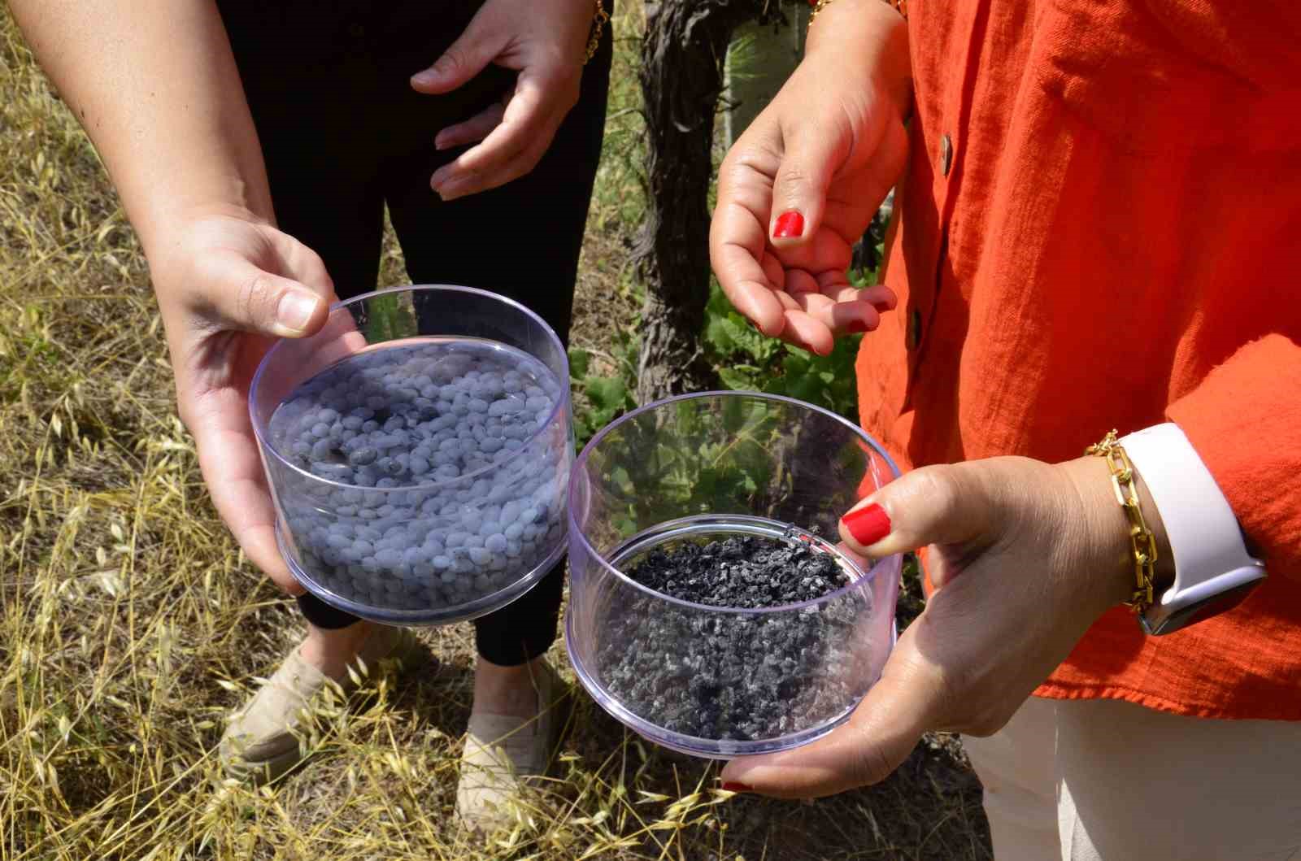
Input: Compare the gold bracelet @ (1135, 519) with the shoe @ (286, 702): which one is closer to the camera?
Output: the gold bracelet
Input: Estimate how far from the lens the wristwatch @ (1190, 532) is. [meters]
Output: 0.534 meters
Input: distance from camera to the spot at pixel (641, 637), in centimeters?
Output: 58.0 centimeters
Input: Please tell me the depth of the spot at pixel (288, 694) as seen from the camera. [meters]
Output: 0.997 meters
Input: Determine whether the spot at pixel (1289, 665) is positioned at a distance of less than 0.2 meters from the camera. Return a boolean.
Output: false
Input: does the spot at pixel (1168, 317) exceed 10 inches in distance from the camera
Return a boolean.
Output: true
